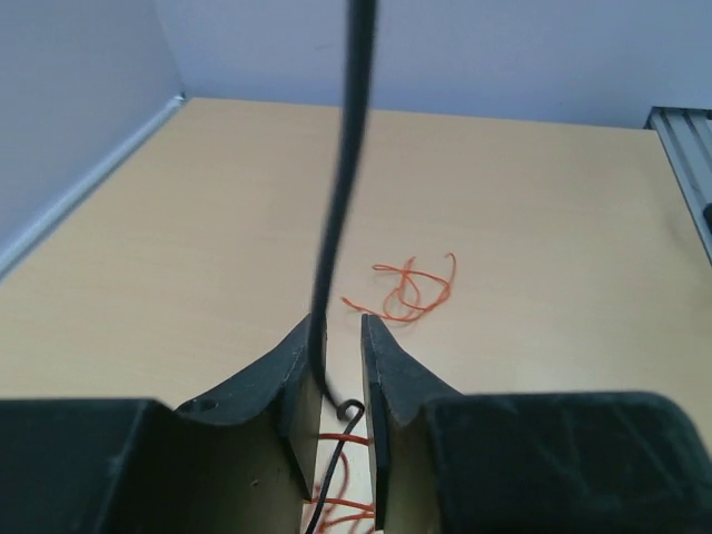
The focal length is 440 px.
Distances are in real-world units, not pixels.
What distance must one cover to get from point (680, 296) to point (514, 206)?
182mm

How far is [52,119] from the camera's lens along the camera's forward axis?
0.520 meters

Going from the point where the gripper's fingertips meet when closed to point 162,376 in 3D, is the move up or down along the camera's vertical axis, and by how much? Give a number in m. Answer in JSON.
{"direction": "down", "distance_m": 0.071}

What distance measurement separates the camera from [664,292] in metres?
0.401

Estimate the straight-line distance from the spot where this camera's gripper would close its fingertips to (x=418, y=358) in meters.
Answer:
0.231

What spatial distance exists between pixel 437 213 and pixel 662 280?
0.229 metres

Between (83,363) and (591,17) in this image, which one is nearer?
(83,363)

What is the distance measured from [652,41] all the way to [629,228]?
0.889 ft

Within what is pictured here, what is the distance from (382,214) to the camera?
0.494 m

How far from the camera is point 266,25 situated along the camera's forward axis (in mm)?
635

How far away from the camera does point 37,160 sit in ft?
1.671

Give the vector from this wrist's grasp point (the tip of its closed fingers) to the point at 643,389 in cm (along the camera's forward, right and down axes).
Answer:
(18.8, 22.9, 7.5)

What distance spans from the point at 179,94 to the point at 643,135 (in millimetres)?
717

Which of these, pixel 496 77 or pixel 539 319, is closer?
pixel 539 319

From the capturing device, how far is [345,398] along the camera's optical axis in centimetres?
34.5

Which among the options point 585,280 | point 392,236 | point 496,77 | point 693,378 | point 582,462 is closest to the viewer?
point 582,462

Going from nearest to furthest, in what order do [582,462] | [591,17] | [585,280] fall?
[582,462], [585,280], [591,17]

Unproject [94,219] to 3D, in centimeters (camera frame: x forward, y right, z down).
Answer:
(51.1, -31.4, -6.3)

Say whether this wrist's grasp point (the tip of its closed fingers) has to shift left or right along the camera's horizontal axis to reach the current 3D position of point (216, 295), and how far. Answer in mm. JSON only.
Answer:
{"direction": "left", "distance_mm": 133}

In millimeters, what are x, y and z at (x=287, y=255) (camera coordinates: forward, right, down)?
(456, -75, -19)

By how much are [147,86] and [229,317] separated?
464 millimetres

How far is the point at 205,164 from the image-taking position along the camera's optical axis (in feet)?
1.906

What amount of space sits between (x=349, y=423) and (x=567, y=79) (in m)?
0.548

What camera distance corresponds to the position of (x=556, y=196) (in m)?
0.502

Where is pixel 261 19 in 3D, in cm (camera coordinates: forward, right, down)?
(63.1, -14.2, -37.1)

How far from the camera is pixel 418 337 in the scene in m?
0.380

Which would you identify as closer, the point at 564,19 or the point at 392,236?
the point at 392,236
